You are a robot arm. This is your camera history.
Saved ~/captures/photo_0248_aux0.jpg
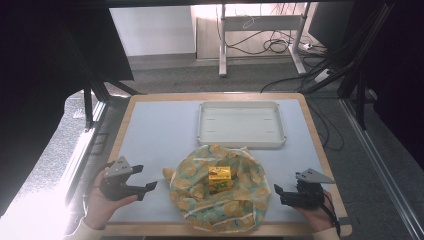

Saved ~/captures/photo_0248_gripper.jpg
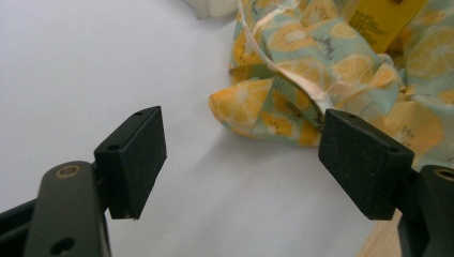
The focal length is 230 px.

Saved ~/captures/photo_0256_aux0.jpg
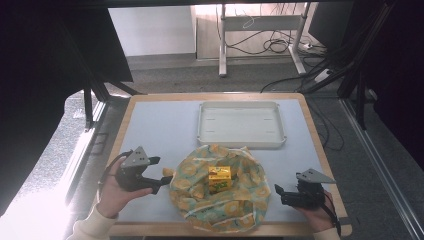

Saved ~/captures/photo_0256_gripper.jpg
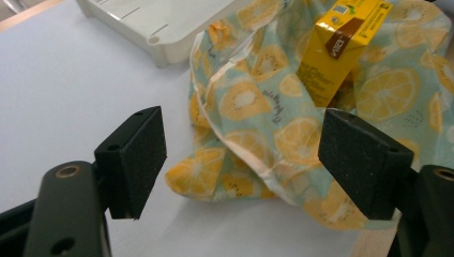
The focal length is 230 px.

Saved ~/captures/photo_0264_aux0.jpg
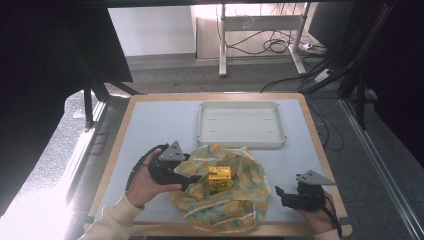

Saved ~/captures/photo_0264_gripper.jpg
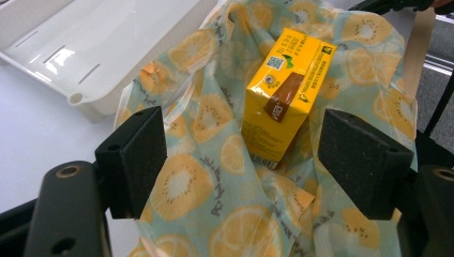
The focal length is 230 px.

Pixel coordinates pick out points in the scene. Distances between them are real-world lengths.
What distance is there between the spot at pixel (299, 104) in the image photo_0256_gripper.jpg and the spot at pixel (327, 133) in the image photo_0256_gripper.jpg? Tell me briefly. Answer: Roughly 7.8 cm in a straight line.
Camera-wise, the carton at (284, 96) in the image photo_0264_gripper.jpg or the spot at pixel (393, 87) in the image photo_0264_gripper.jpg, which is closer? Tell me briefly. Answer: The carton at (284, 96) in the image photo_0264_gripper.jpg.
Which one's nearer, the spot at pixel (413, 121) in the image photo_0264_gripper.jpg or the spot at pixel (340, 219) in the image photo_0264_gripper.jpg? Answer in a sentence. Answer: The spot at pixel (340, 219) in the image photo_0264_gripper.jpg is the nearer one.
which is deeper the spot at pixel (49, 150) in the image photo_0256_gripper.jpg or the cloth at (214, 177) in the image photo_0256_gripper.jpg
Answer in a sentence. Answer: The spot at pixel (49, 150) in the image photo_0256_gripper.jpg is deeper.
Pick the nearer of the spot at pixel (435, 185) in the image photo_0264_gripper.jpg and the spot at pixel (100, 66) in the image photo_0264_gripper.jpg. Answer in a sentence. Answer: It looks like the spot at pixel (435, 185) in the image photo_0264_gripper.jpg is nearer.
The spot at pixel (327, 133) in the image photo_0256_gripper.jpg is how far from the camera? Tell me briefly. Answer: Roughly 10.2 cm from the viewpoint.
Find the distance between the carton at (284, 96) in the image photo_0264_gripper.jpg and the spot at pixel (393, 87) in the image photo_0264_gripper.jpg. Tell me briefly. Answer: Approximately 11.2 cm.
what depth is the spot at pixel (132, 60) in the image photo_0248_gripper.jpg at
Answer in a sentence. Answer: It's about 25.3 cm away.
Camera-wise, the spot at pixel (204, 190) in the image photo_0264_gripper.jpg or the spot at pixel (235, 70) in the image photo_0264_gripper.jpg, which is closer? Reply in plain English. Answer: Looks like the spot at pixel (204, 190) in the image photo_0264_gripper.jpg.
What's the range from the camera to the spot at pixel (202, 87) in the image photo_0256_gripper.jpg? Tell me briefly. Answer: Approximately 21.5 cm.
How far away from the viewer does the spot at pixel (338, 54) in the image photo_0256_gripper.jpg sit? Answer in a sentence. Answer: Its depth is about 17.8 cm.
